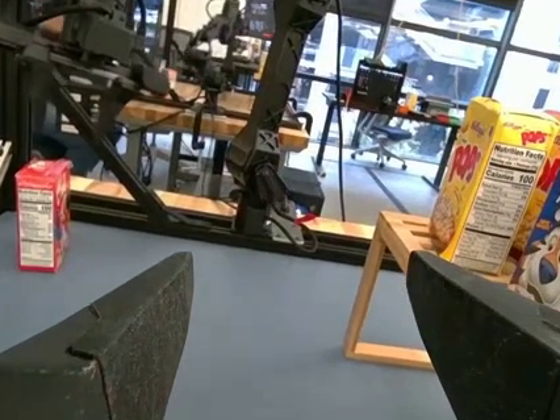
Q1. how wide would u say the small red cardboard cereal box at (44,177) is
Measure in meters.
A1. About 0.058 m.

Q2. Longest visible extent of the small red cardboard cereal box at (44,177)? Measure in meters.
A2. About 0.128 m.

Q3. How far away does the small red cardboard cereal box at (44,177) sit from the point where this was shot? Measure in meters.
A3. About 0.474 m.

